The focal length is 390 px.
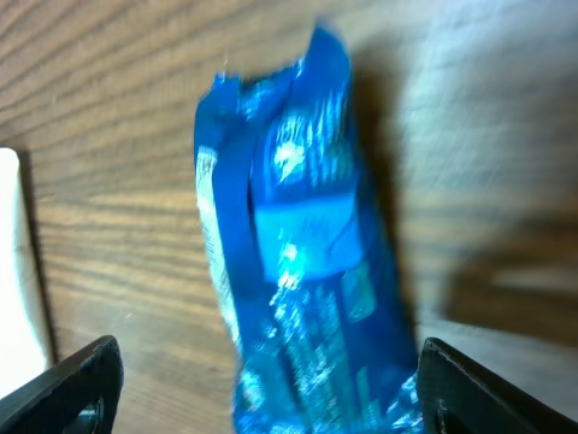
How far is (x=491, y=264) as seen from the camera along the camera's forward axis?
0.101 m

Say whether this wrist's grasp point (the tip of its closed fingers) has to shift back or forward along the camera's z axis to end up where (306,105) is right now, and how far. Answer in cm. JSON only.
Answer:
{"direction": "back", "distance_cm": 1.8}

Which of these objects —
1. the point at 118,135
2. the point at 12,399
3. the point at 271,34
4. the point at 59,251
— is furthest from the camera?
the point at 59,251

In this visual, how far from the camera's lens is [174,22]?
124 mm

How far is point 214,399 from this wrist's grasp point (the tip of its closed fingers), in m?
0.086

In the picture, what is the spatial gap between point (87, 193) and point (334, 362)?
5.25 inches

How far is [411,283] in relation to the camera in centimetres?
11.2

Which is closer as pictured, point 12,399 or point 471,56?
point 12,399

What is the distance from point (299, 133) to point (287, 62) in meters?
0.044

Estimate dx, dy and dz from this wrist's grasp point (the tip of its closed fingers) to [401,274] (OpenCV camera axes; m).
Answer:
(0.037, -0.018, 0.017)

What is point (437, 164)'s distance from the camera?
10.0 centimetres

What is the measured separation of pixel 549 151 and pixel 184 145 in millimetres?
105

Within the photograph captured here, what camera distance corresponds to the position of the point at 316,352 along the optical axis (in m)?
0.088

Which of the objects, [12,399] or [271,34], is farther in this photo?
[271,34]

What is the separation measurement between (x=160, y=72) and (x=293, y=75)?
6.9cm

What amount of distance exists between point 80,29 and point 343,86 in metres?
0.120

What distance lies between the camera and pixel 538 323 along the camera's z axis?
0.099 m

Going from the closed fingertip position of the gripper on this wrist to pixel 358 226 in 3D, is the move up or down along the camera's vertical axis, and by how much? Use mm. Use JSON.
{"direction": "up", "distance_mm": 32}

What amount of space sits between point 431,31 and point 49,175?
16.9 cm

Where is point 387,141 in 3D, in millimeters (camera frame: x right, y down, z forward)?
(26, -20, 104)

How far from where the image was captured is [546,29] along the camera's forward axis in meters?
0.084

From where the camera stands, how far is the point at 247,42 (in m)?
0.114

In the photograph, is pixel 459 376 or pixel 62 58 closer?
pixel 459 376

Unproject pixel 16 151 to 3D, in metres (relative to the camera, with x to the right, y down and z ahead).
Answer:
(-0.135, -0.032, 0.184)

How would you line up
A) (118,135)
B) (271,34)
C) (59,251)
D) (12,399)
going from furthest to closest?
(59,251) → (118,135) → (271,34) → (12,399)

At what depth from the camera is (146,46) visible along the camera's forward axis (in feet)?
0.430

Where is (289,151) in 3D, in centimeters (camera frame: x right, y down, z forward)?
(0.0, -1.3, 7.7)
